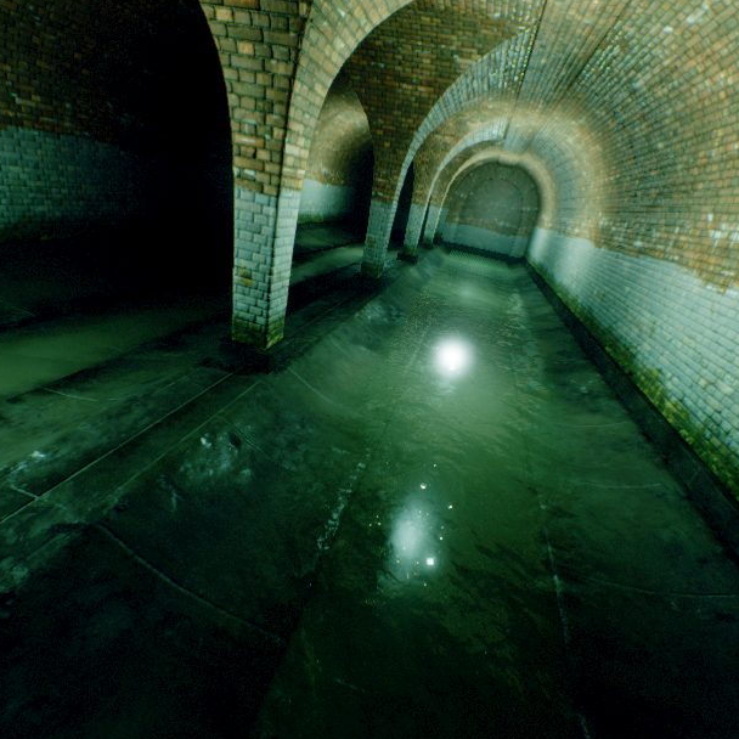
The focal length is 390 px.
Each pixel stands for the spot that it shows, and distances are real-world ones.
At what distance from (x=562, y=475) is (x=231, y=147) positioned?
10933mm

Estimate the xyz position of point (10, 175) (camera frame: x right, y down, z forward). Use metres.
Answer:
(-5.38, -2.91, 5.82)

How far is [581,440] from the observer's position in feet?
15.9

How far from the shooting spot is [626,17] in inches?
174

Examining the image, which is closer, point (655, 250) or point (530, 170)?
point (655, 250)

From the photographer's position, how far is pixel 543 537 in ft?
11.0

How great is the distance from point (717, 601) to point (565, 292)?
29.9 ft

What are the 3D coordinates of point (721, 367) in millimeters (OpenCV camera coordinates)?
(3575, -22, 3929)

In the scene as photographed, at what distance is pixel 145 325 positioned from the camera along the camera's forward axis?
5970mm

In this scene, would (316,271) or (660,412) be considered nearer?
(660,412)

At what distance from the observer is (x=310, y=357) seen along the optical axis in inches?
196

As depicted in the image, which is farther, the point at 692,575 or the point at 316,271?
the point at 316,271

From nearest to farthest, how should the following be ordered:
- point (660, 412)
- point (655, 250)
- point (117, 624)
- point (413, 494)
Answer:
point (117, 624) < point (413, 494) < point (660, 412) < point (655, 250)

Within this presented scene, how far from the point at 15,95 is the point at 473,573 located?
845cm

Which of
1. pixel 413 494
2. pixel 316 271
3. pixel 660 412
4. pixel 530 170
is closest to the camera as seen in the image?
pixel 413 494

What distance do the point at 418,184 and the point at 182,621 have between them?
41.7ft

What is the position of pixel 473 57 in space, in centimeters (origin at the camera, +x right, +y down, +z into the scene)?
(159, -478, 588)

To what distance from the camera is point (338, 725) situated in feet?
6.70

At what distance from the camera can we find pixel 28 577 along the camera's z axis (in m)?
1.96

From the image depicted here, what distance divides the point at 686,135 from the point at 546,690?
258 inches

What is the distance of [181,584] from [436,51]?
7.51 meters

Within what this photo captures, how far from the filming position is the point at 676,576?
3.00 metres

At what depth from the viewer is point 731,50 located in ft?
12.3
